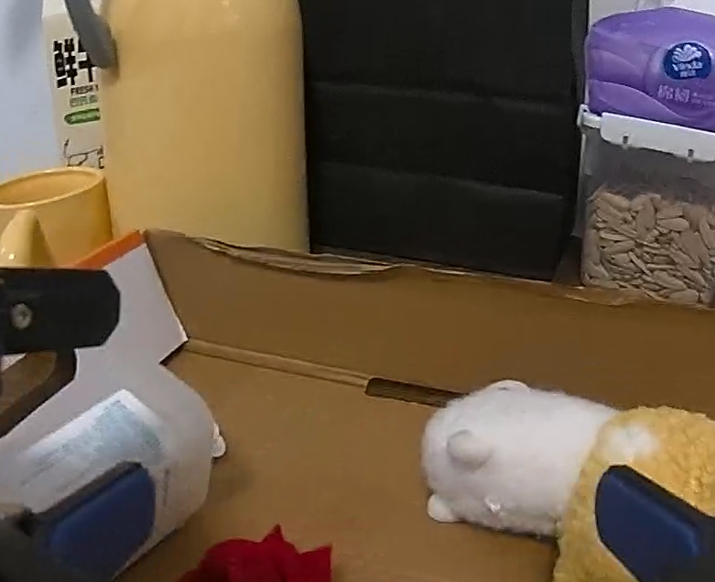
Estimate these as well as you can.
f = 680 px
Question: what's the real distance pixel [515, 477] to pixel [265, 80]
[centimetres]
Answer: approximately 28.3 centimetres

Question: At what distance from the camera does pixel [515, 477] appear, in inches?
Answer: approximately 8.8 inches

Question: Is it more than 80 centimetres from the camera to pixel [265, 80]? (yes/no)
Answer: no

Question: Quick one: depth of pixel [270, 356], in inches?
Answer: approximately 14.2 inches

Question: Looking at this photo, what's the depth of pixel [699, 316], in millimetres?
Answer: approximately 269 millimetres

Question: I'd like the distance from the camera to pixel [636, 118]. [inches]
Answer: approximately 15.1 inches

